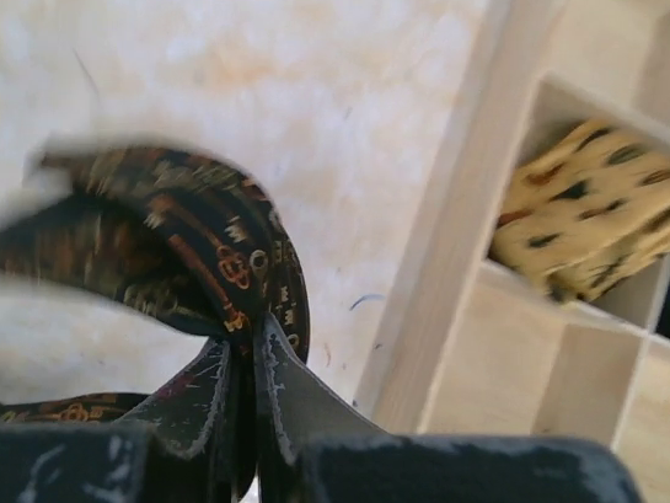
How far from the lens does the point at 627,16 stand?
37.7 centimetres

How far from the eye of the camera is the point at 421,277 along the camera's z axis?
1.047 ft

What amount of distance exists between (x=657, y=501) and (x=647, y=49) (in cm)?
29.4

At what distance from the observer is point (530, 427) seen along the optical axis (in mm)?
339

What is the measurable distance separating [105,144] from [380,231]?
16.1cm

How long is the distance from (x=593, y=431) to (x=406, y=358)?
0.368 feet

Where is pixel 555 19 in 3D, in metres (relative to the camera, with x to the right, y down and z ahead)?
(0.116, -0.125, 0.301)

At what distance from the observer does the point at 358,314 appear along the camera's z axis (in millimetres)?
309

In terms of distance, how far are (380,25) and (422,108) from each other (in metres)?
0.056

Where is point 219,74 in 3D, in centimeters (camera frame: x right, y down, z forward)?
(-6.5, -9.8, 28.8)

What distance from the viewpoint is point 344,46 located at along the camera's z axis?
31.4cm

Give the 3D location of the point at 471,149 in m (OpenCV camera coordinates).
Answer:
(0.078, -0.060, 0.323)

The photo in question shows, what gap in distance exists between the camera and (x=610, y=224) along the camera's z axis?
0.278 m

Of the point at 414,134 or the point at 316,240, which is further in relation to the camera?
the point at 414,134

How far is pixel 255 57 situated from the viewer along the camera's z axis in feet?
0.969

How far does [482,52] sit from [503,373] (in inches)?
7.77

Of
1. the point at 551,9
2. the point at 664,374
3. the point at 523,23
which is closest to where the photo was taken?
the point at 551,9

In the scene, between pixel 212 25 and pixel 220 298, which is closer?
pixel 220 298

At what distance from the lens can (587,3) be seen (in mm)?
367

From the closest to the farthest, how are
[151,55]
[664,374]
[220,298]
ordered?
[220,298]
[151,55]
[664,374]

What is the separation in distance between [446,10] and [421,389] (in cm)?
22.8

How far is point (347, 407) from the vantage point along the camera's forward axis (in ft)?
0.279

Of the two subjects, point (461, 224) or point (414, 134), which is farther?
point (414, 134)
